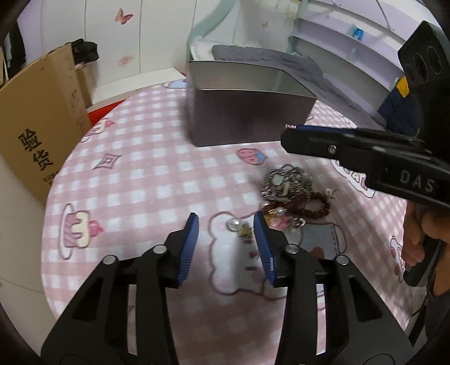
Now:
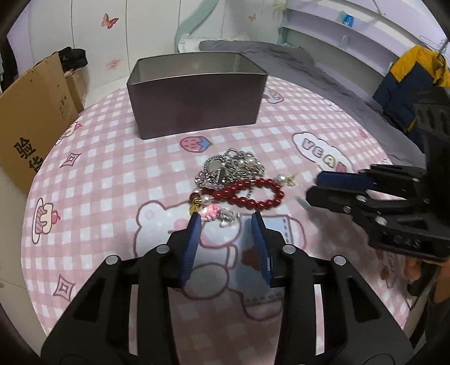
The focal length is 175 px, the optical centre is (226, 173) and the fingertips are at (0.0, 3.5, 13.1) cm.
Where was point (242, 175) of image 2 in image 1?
[300, 189]
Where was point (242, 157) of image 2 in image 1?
[298, 172]
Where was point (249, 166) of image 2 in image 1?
[304, 180]
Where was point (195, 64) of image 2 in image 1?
[243, 76]
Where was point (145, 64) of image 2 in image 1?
[196, 68]
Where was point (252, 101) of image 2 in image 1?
[300, 120]
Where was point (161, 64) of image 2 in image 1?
[211, 71]
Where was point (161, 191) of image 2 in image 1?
[230, 202]
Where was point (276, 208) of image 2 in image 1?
[325, 217]
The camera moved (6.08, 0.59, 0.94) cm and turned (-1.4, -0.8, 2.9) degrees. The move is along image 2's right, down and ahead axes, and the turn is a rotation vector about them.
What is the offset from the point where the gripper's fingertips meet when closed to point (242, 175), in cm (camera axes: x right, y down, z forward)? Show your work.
Same point in image 1: (300, 189)
Lens distortion: too large to triangulate
Estimated depth ≈ 14.7 cm
Right of the camera = (x − centre x) × depth / focal length = (242 − 226) × 14.7 / 175 = 1.3 cm
Down from the camera = (y − centre y) × depth / focal length = (175 − 173) × 14.7 / 175 = 0.2 cm
Offset = (right, down, depth) − fingertips = (1.3, 0.2, 14.7) − (0.0, 3.5, 13.1) = (1.3, -3.3, 1.6) cm
Between the fingers? no
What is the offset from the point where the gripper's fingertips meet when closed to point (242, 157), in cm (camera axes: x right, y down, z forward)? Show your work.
Same point in image 1: (298, 172)
Lens distortion: too large to triangulate
Estimated depth ≈ 16.0 cm
Right of the camera = (x − centre x) × depth / focal length = (242 − 226) × 16.0 / 175 = 1.5 cm
Down from the camera = (y − centre y) × depth / focal length = (157 − 173) × 16.0 / 175 = -1.5 cm
Offset = (right, down, depth) − fingertips = (1.5, -1.5, 16.0) − (0.0, 3.5, 13.1) = (1.5, -5.0, 2.9) cm
Between the fingers? no
